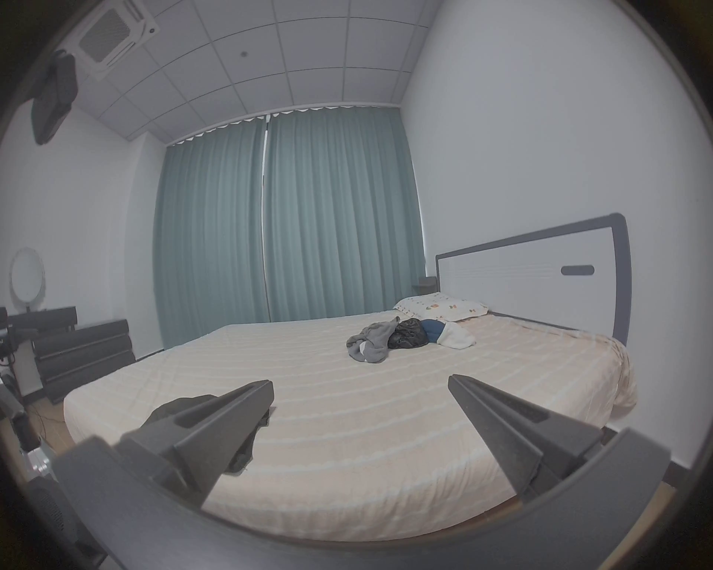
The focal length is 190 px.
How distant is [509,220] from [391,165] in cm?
156.6

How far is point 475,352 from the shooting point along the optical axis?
61.5 centimetres

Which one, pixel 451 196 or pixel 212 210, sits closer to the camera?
pixel 451 196

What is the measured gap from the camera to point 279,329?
1.334m

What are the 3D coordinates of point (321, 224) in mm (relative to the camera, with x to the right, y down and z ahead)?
(-351, -623, 1909)

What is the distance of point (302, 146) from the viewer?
6.093 feet

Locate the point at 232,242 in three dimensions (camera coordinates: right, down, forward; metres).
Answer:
(-1.321, -0.455, 1.815)

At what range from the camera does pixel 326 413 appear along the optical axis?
405 millimetres

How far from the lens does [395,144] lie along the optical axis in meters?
1.949

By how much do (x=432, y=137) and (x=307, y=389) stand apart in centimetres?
206.6

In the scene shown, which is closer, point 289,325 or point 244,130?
point 289,325

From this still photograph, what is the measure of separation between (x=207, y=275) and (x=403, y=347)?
6.987ft

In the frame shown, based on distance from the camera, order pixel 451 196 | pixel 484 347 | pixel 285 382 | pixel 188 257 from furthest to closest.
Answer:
1. pixel 188 257
2. pixel 451 196
3. pixel 484 347
4. pixel 285 382

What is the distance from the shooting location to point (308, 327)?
1345mm

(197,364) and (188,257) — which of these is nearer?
(197,364)

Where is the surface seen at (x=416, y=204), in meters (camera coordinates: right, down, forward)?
(0.677, -0.904, 1.998)

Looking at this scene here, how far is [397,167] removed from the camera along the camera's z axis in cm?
196.3

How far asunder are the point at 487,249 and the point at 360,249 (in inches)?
47.43

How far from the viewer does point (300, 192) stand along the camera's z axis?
187.5 centimetres

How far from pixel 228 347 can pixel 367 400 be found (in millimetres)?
876

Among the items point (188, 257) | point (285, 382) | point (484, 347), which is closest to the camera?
point (285, 382)

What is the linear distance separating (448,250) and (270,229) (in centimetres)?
172.3

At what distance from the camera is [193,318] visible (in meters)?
1.782
